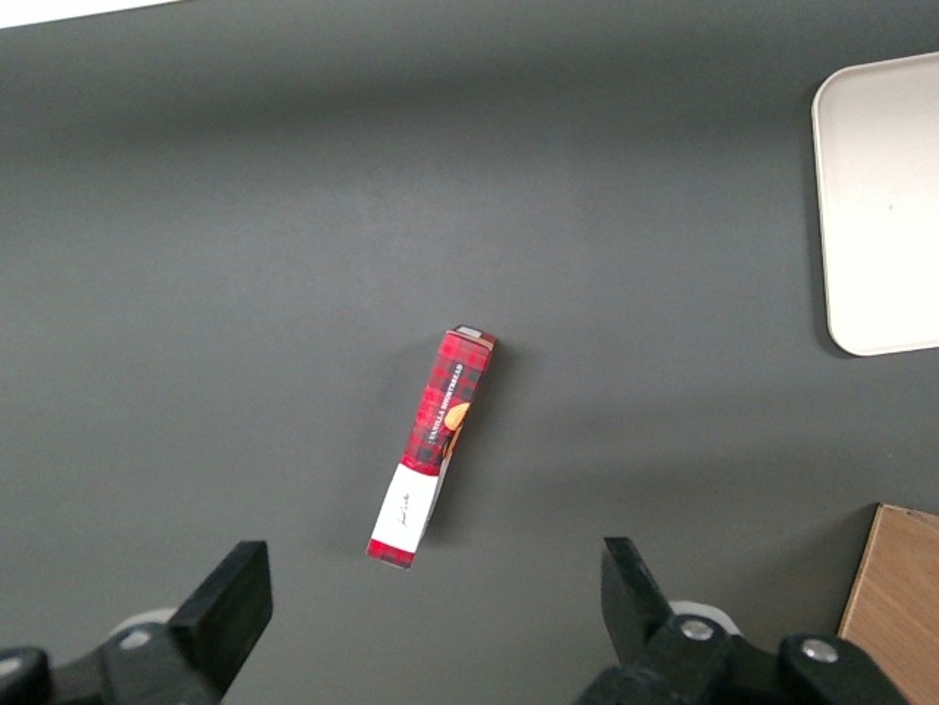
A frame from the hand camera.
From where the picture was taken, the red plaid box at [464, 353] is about 0.488 meters away.
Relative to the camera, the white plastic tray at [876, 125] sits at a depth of 0.532 meters.
